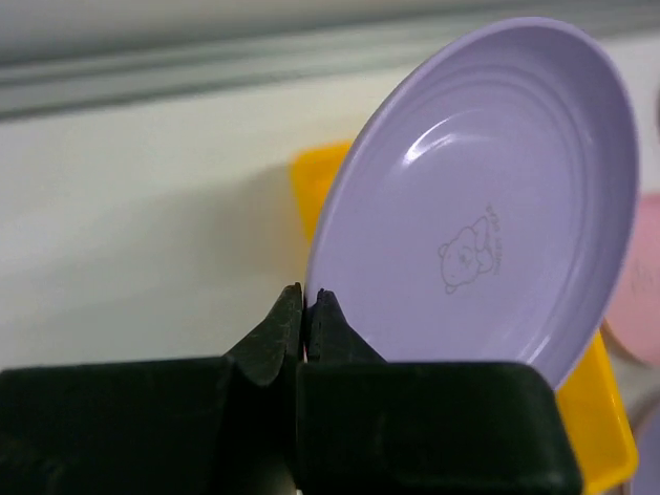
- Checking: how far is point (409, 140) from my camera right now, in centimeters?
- 15 cm
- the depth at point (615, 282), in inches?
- 8 in
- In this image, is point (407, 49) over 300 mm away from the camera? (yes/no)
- Yes
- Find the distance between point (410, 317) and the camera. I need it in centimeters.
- 17 cm
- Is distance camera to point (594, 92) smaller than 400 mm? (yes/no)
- Yes
